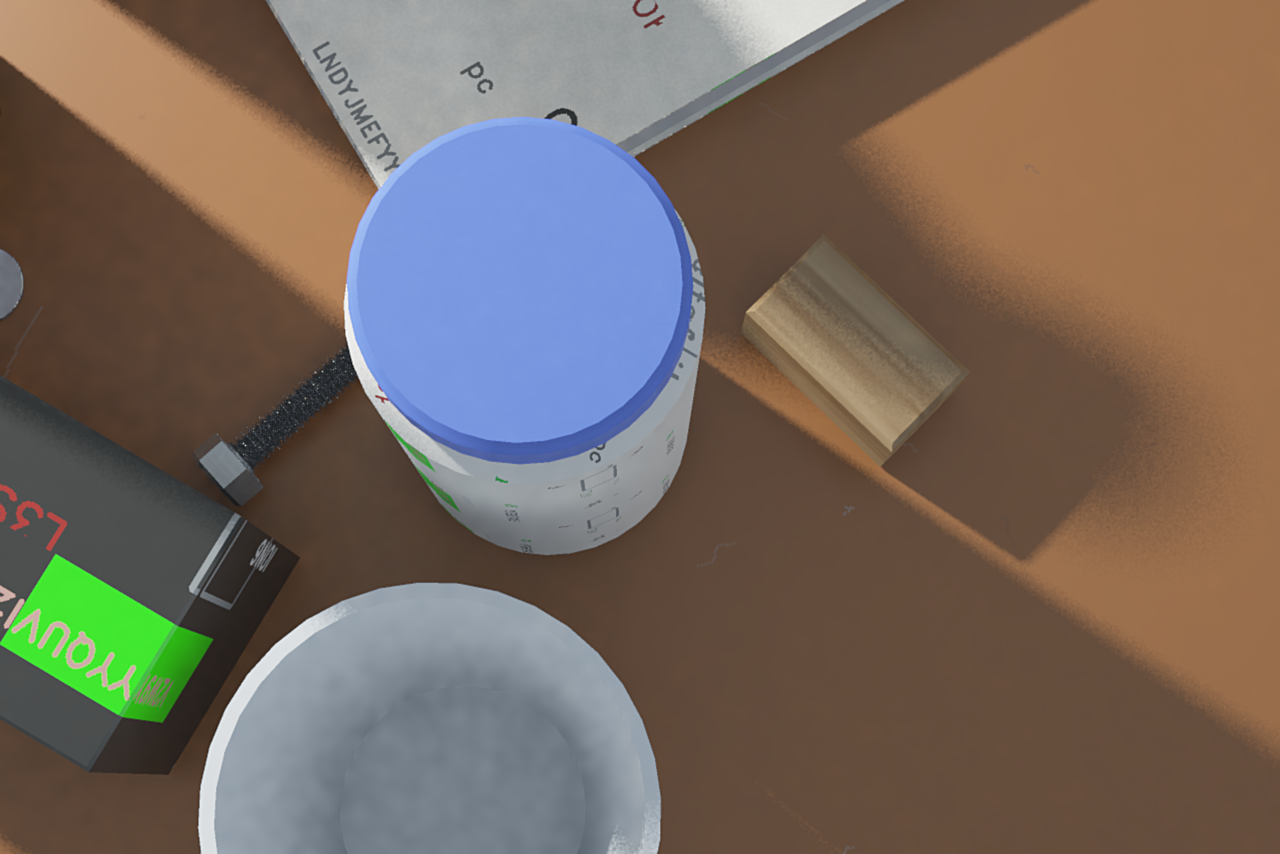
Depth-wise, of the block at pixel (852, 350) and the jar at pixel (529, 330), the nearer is the jar.
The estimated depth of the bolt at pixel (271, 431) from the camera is 53.9 centimeters.
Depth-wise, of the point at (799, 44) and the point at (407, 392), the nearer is the point at (407, 392).
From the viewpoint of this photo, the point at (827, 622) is 54.4 centimeters away.
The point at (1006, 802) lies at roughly 53.7 centimeters from the camera.
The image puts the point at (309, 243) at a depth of 55.8 centimeters.
